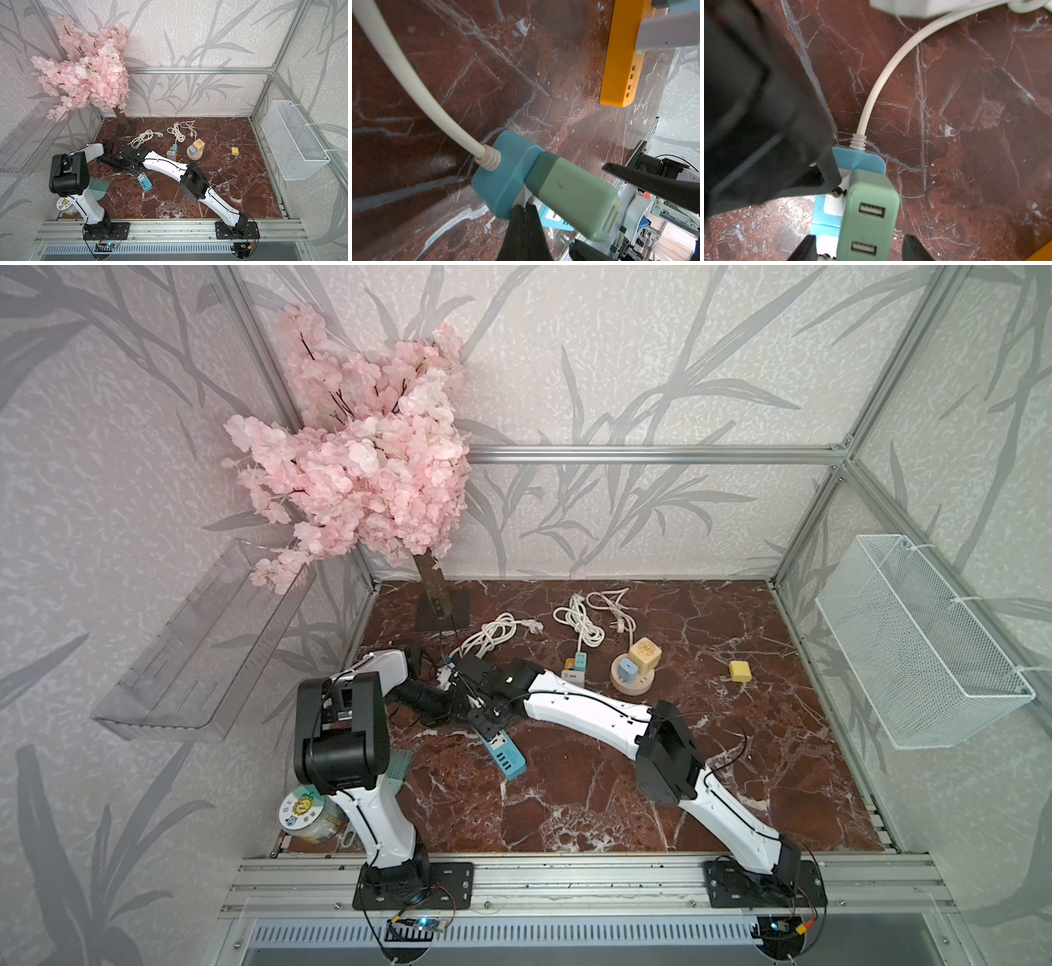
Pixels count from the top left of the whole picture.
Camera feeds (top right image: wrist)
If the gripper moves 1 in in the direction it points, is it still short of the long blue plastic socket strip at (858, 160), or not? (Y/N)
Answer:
Y
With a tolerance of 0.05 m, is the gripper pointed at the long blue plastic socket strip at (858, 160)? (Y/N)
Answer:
Y
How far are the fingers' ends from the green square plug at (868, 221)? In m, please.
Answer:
0.025 m
